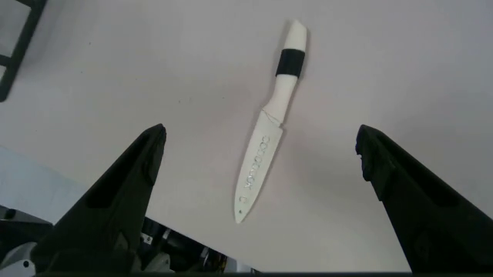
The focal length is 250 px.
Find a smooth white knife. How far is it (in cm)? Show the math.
Pixel: (267, 131)
Edge pixels: (236, 221), (305, 27)
Apparent size = sqrt((305 - 236)^2 + (221 - 27)^2) = 206 px
Actual size: about 19.6 cm
Distance = focal length * actual size / apparent size = 250 * 19.6 / 206 = 23.8 cm
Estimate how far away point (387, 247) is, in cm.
23.3
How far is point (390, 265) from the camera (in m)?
0.233
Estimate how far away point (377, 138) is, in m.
0.110
